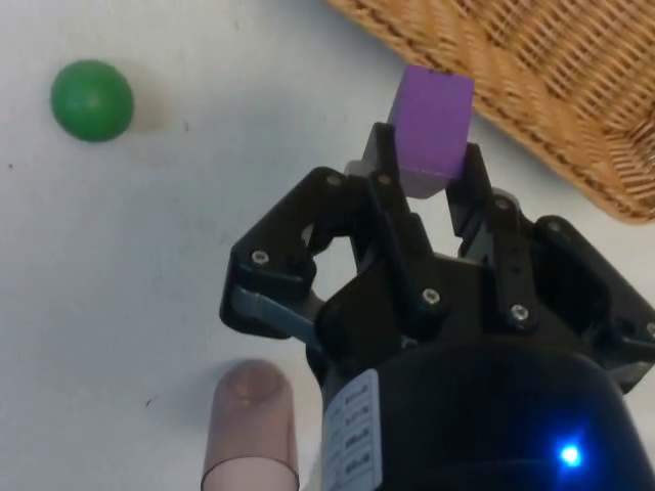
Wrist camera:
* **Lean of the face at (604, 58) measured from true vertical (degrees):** 83
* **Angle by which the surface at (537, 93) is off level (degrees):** 74
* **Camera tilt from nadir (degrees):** 34
